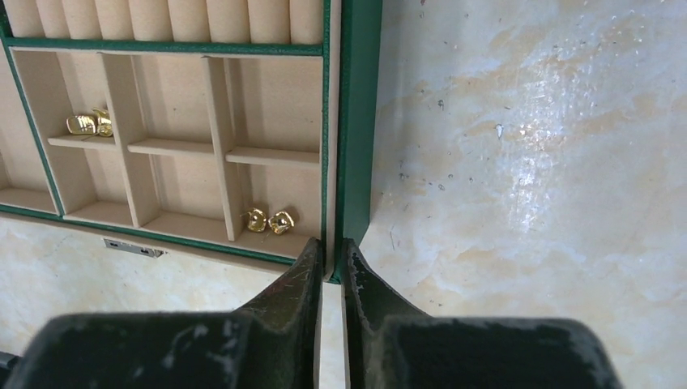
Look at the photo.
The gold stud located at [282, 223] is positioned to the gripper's left.
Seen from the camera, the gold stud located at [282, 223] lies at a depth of 17 centimeters.
